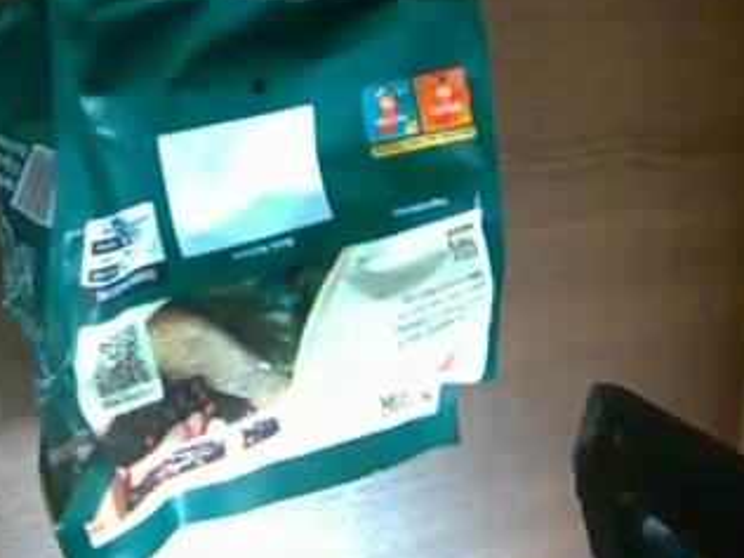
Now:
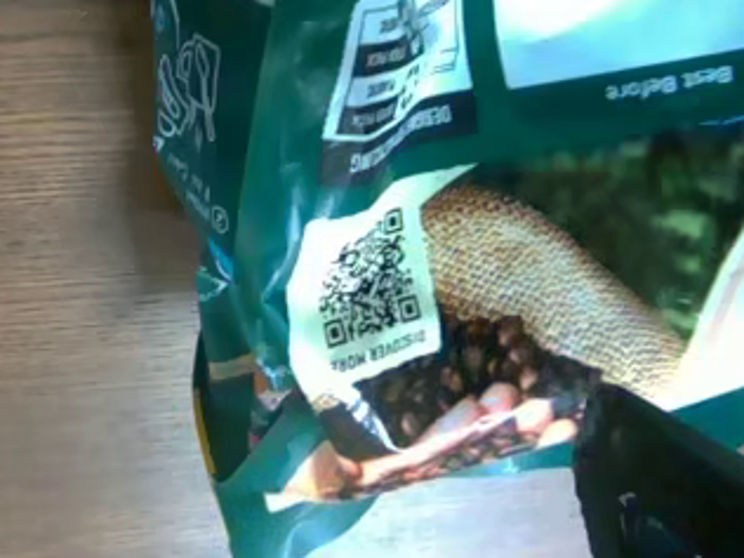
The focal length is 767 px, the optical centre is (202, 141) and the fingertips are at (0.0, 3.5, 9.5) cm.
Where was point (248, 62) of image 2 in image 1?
[43, 254]
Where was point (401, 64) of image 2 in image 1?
[117, 249]
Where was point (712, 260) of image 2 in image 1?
[296, 334]
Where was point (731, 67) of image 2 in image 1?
[291, 237]
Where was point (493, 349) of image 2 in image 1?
[190, 394]
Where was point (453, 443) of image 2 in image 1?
[176, 449]
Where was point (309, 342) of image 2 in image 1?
[89, 393]
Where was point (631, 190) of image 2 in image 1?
[251, 303]
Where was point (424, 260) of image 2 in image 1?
[150, 350]
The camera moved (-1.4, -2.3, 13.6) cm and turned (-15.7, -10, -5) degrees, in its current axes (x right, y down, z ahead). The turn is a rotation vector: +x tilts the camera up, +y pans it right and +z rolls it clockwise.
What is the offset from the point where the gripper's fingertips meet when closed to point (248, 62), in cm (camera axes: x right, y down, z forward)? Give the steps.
Same point in image 1: (43, 254)
Lens distortion: small
Corrected for the turn = (43, 254) rotated by (15.7, 10, 5) degrees = (180, 34)
Disparity in x = 180 − 248 = -68 px
Pixels from centre = 180 − 202 = -22 px
Depth = (focal length × move right − pixels from centre × move ahead) ÷ disparity = (767 × (-1.4) − (-22) × 13.6) ÷ (-68) = (-1073.8 − (-299.2)) ÷ (-68) = -774.6 ÷ (-68) = 11.4 cm
Right of the camera = (x − centre x) × depth ÷ focal length = (248 − 202) × 11.4 ÷ 767 = 0.7 cm
Down from the camera = (y − centre y) × depth ÷ focal length = (62 − 141) × 11.4 ÷ 767 = -1.2 cm
Offset = (right, down, depth) − fingertips = (0.7, -1.2, 11.4) − (0.0, 3.5, 9.5) = (0.7, -4.7, 1.9) cm
Between the fingers? no
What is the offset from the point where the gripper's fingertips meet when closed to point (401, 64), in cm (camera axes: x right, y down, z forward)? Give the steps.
Same point in image 1: (117, 249)
Lens distortion: small
Corrected for the turn = (117, 249) rotated by (15.7, 10, 5) degrees = (252, 35)
Disparity in x = 252 − 401 = -149 px
Pixels from centre = 252 − 202 = 50 px
Depth = (focal length × move right − pixels from centre × move ahead) ÷ disparity = (767 × (-1.4) − 50 × 13.6) ÷ (-149) = (-1073.8 − 680) ÷ (-149) = -1753.8 ÷ (-149) = 11.8 cm
Right of the camera = (x − centre x) × depth ÷ focal length = (401 − 202) × 11.8 ÷ 767 = 3.1 cm
Down from the camera = (y − centre y) × depth ÷ focal length = (64 − 141) × 11.8 ÷ 767 = -1.2 cm
Offset = (right, down, depth) − fingertips = (3.1, -1.2, 11.8) − (0.0, 3.5, 9.5) = (3.1, -4.7, 2.3) cm
Between the fingers? no
